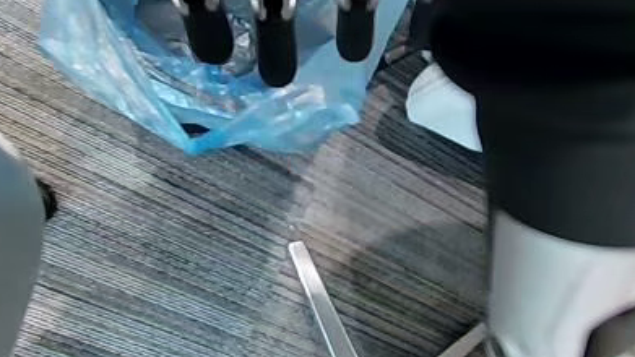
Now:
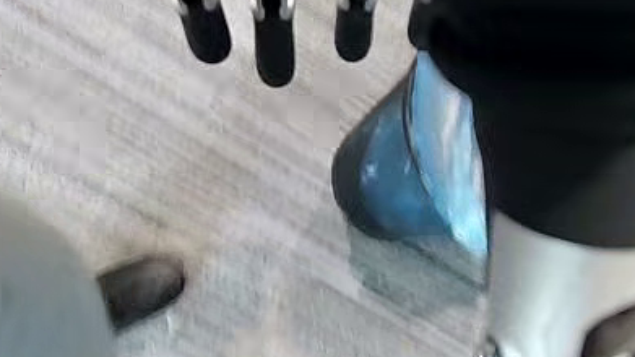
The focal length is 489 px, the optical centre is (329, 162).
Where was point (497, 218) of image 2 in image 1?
on the gripper
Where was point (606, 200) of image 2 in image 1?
on the gripper
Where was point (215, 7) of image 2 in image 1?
on the gripper
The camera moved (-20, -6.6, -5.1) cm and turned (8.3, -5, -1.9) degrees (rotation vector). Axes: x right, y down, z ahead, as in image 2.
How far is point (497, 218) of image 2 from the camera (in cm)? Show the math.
In image 1: it moves with the camera, so can't triangulate
Depth: about 6.9 cm
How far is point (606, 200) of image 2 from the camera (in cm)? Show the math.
In image 1: it moves with the camera, so can't triangulate
Depth: about 5.6 cm
